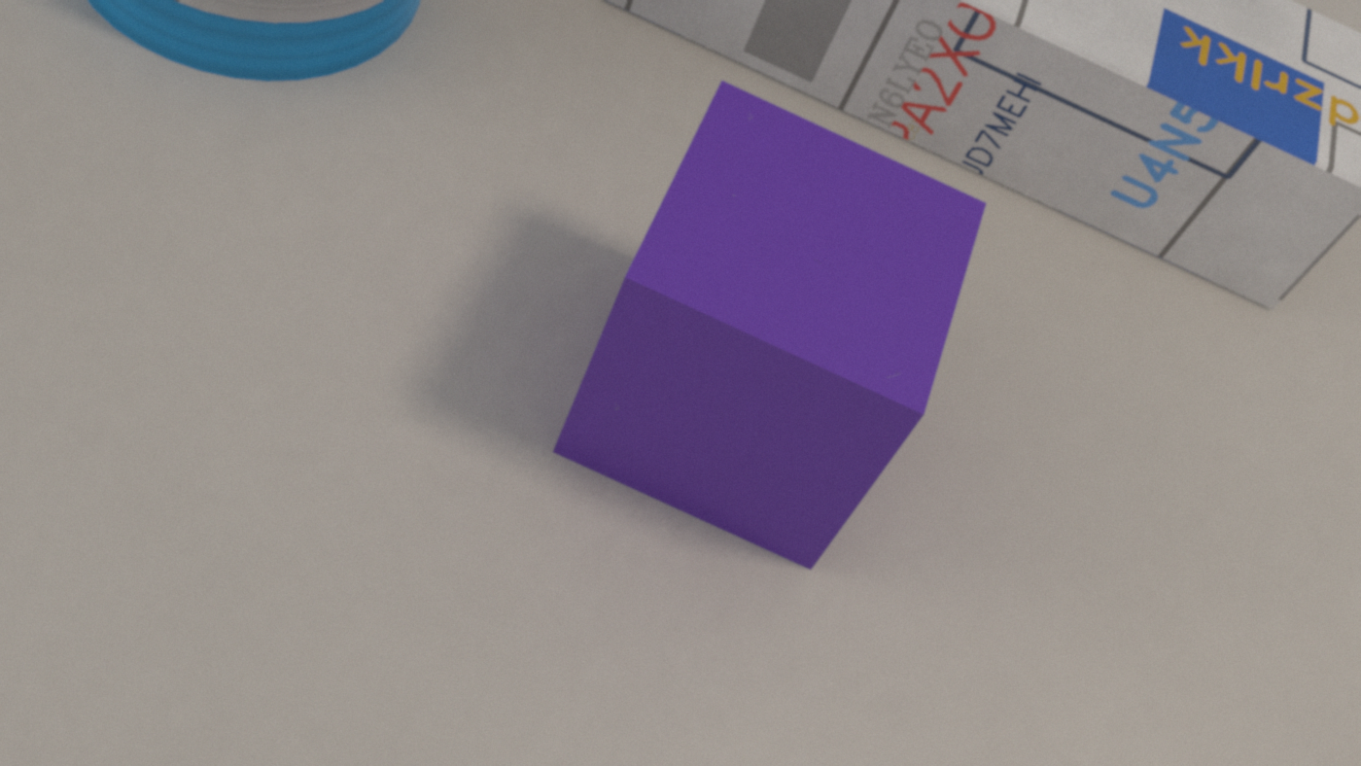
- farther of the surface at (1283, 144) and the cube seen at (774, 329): the surface at (1283, 144)
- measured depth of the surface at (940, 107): 33cm
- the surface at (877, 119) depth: 34cm
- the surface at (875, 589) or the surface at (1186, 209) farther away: the surface at (1186, 209)
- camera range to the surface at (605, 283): 30cm
